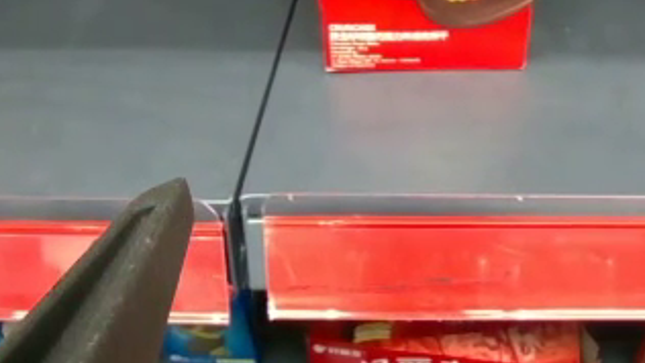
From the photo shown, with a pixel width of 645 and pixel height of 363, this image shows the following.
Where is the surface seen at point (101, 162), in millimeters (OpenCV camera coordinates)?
(-93, -7, 298)

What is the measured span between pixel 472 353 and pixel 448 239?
342 mm

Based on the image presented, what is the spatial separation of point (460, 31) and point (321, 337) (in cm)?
35.9

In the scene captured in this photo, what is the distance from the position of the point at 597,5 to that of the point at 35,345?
382mm

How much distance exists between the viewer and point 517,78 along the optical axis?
328mm

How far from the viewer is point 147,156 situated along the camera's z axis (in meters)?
0.298

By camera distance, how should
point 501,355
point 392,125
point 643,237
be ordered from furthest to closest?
point 501,355
point 392,125
point 643,237

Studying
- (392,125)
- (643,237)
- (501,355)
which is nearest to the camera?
(643,237)

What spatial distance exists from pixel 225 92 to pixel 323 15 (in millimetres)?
61

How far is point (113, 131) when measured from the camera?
0.315 m

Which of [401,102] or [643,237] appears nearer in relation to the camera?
[643,237]

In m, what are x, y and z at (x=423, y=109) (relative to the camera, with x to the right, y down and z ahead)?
(0.048, -0.034, 0.312)

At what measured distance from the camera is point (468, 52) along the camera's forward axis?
1.083 ft

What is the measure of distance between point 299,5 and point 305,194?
0.176 metres

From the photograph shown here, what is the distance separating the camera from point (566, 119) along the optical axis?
29.7cm

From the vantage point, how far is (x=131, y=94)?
13.37 inches

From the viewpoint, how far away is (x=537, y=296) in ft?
0.856

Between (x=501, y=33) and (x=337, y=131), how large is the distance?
0.318 feet

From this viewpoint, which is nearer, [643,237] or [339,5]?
[643,237]

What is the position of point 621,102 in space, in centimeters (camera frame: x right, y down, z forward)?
(14.3, -3.8, 30.4)

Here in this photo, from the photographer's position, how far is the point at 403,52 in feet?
1.093

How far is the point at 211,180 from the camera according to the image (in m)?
0.283

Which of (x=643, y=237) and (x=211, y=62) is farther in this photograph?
(x=211, y=62)
